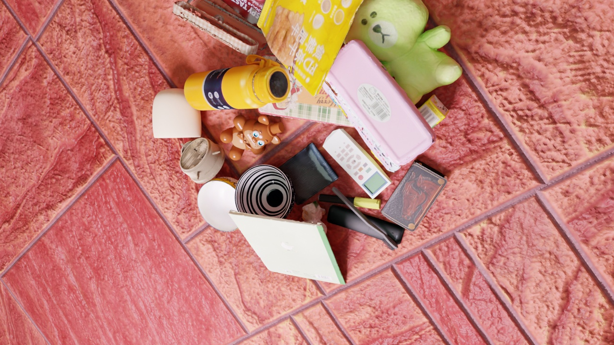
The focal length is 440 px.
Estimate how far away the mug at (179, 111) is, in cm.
91.5
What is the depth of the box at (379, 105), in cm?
68.8
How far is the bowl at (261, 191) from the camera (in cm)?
86.7
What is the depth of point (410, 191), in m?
0.797
